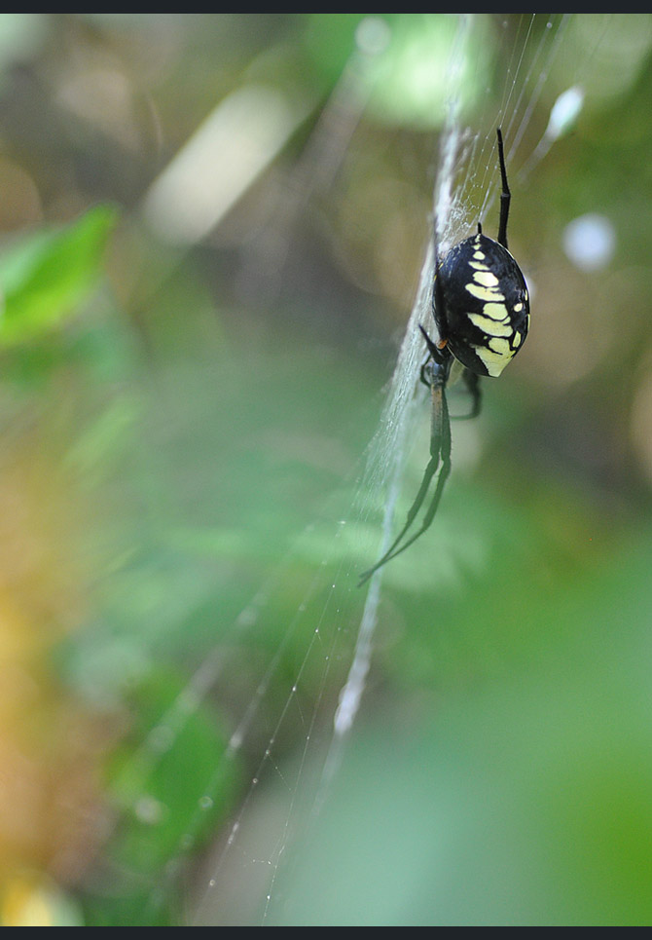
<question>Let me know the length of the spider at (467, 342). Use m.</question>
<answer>0.060m.</answer>
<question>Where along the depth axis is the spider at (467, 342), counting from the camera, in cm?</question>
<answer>Depth: 13.4cm.</answer>
